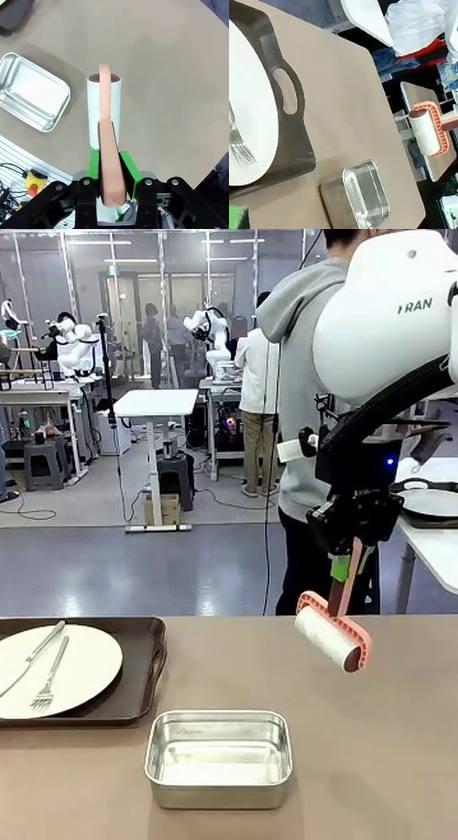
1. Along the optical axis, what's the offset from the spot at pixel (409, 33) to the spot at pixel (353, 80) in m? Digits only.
-0.93
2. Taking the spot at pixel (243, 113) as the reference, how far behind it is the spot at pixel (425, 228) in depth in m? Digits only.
1.53
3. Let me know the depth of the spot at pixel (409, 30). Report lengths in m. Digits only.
1.98
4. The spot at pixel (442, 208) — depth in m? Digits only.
2.06
